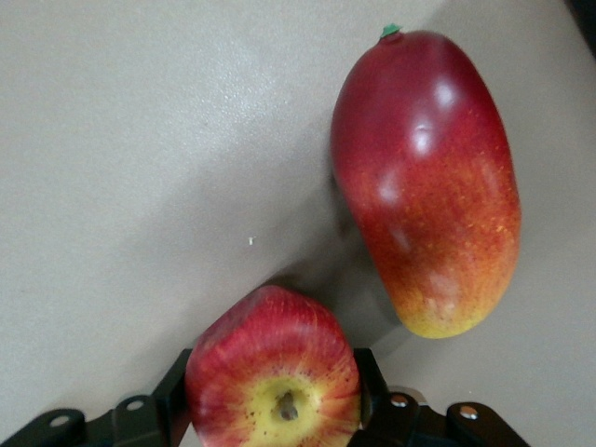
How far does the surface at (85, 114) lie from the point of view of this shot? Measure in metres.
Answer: 0.154 m
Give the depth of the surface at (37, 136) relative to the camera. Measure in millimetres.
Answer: 154 mm
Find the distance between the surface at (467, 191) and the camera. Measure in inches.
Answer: 4.7 in
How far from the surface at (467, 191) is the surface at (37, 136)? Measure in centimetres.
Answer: 17.4 cm
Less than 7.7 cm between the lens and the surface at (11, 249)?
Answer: no
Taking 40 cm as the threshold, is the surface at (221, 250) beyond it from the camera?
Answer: no
